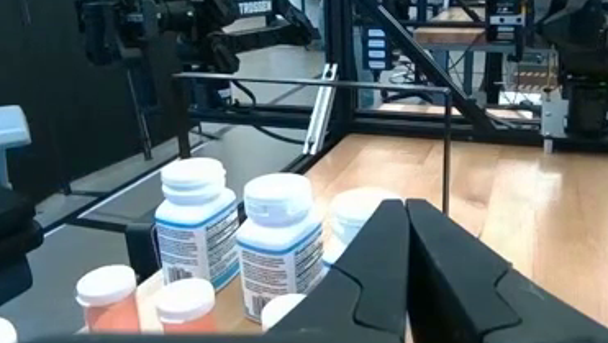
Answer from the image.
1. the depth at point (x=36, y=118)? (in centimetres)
Close to 268.1 centimetres.
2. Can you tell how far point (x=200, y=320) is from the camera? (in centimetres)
25.9 centimetres.
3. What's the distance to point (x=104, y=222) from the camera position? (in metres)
Roughly 2.592 metres.
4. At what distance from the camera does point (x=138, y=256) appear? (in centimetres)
45.5 centimetres.
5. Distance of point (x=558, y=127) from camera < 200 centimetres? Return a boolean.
True
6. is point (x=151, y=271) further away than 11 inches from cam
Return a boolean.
True
